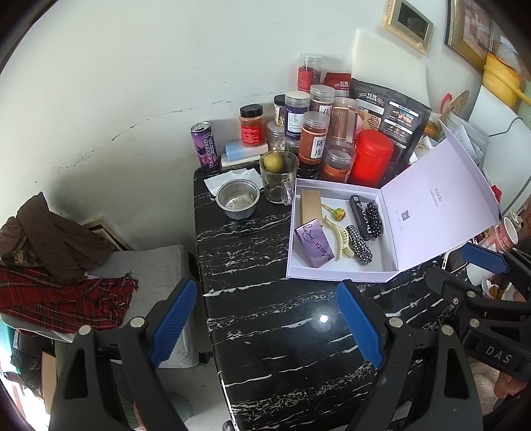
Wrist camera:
Dragging the red canister to the left in the image: away from the centre or toward the centre?
Toward the centre
For a loop over y counting down from height-1 in top-left-origin pixel coordinates, which is reached first, the purple card at [310, 234] or the red canister?
The purple card
If the photo were flipped upside down, which of the red canister or the purple card at [310, 234] would end up nearer the bottom edge?
The red canister
Does the red canister come before or after the image centre in a right-to-left scan?
Before
